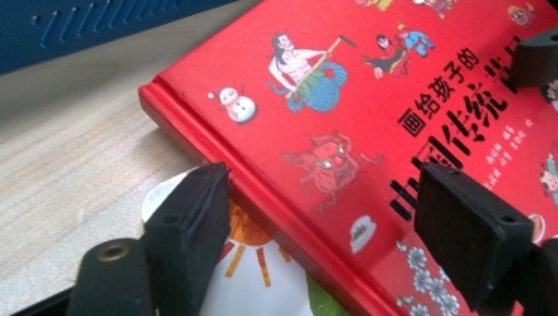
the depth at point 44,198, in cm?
10.4 centimeters
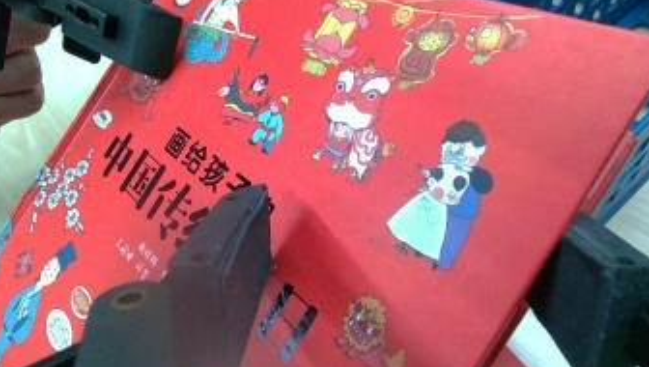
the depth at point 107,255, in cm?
16.0 centimeters
